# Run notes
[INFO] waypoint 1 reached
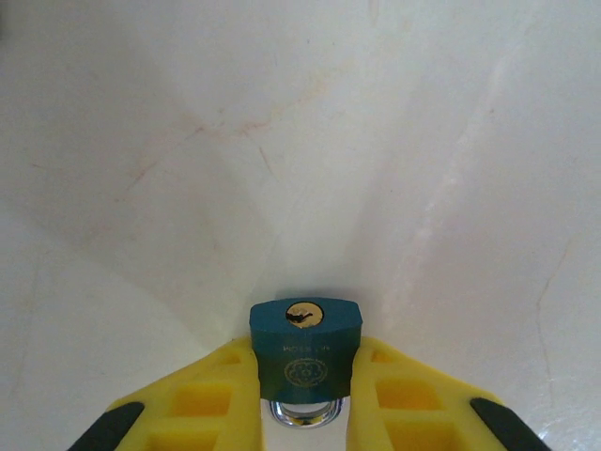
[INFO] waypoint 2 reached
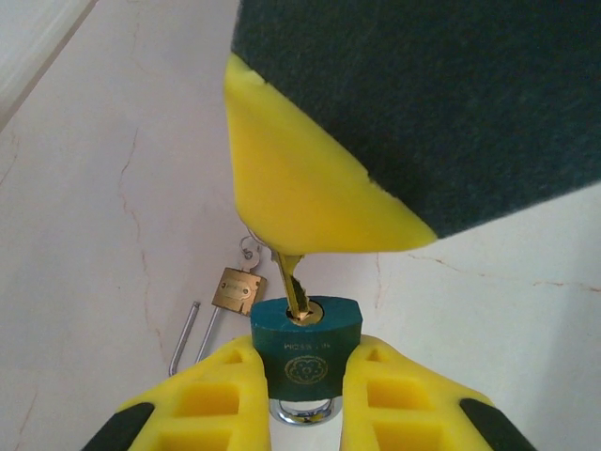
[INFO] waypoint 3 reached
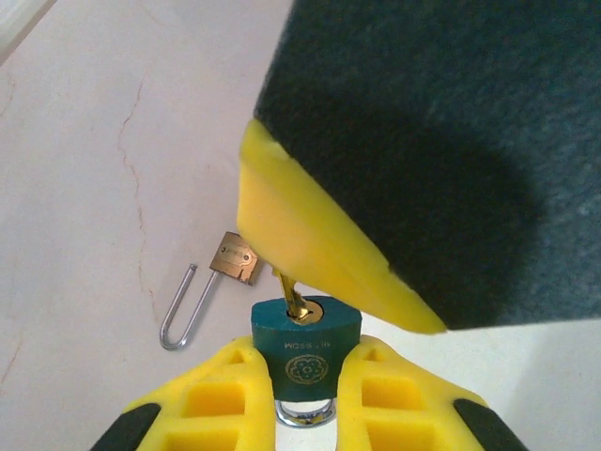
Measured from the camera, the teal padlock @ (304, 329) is eight centimetres away.
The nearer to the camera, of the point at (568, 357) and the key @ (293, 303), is the key @ (293, 303).
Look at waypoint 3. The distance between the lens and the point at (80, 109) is thirty-four centimetres.
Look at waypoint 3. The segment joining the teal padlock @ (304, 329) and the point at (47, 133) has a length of thirty-seven centimetres.
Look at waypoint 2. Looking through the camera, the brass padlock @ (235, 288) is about twenty-three centimetres away.
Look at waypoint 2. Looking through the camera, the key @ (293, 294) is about nine centimetres away.
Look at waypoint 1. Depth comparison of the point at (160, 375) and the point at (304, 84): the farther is the point at (160, 375).
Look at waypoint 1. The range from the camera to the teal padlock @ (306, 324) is eight centimetres.
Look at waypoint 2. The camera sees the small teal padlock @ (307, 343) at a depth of eight centimetres.
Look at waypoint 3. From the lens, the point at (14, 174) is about thirty-three centimetres away.
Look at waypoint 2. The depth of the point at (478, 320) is nineteen centimetres.
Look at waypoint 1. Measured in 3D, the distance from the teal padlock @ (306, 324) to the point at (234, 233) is three centimetres.
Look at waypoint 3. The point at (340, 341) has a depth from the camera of eight centimetres.
